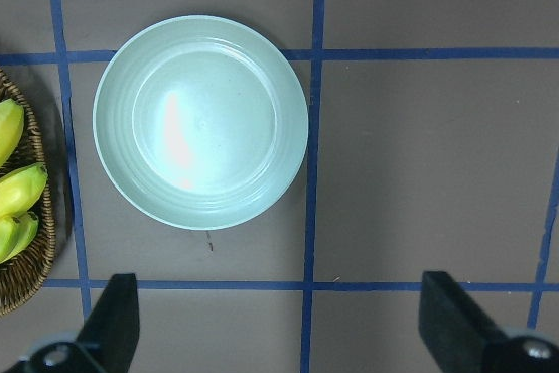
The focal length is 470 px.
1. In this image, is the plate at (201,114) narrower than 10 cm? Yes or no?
no
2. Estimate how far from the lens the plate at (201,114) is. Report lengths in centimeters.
44.8 cm
